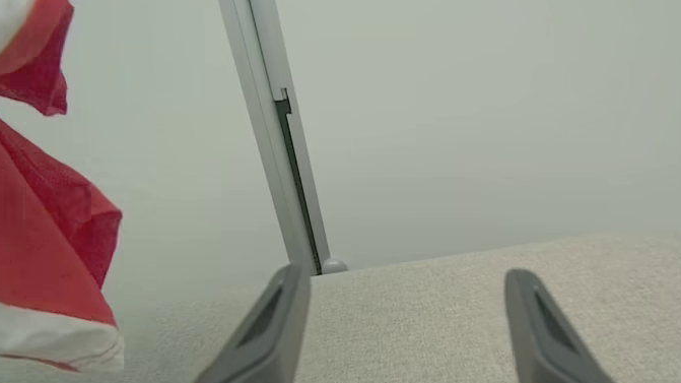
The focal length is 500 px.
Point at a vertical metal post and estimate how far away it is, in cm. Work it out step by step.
Location: (265, 98)
Edges: (242, 89), (291, 77)
Size in pixels = sqrt((291 - 242)^2 + (89 - 77)^2) = 50 px
Actual size: about 6.6 cm
Depth = focal length * actual size / size in pixels = 500 * 6.6 / 50 = 66.0 cm
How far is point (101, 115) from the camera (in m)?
0.643
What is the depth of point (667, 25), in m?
0.627
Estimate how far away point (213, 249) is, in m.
0.736
